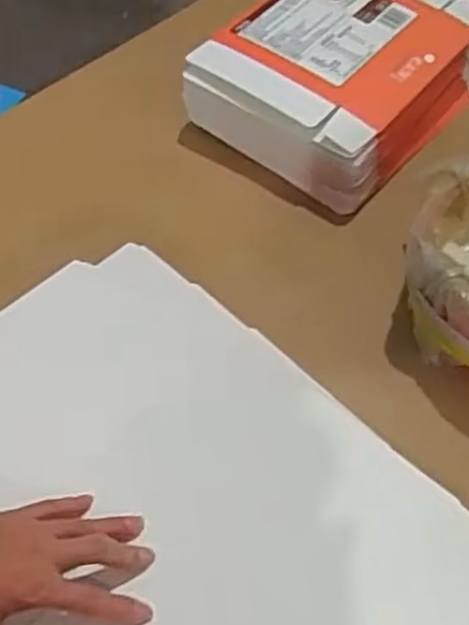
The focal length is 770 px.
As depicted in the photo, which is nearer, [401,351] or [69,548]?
[69,548]

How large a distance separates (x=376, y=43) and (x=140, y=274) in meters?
0.367

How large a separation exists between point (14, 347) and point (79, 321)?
62 mm

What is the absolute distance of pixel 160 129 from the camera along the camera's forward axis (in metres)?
0.868

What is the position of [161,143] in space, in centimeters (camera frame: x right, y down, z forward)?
(-8.4, -19.4, 86.6)

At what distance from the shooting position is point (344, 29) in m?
0.841

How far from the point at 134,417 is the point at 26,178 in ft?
1.114

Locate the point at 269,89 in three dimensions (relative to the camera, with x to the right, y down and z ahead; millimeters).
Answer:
(36, -235, 791)

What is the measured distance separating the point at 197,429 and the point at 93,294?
17.4cm

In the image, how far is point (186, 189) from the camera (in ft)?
2.791

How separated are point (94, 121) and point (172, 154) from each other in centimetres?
10.1

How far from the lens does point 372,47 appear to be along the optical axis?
0.827 metres

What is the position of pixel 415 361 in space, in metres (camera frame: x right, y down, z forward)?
(0.165, 0.043, 0.711)

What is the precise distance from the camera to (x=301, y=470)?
2.130 feet

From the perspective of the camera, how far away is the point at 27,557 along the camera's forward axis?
21.24 inches

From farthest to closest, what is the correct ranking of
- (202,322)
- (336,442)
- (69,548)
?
(202,322) → (336,442) → (69,548)

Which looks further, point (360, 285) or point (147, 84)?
point (147, 84)

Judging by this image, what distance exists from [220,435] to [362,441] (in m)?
0.118

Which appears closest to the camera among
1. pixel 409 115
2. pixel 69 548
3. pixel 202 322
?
pixel 69 548

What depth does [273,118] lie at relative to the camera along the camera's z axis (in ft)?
2.603

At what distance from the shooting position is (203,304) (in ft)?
2.403

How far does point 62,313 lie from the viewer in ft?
2.409
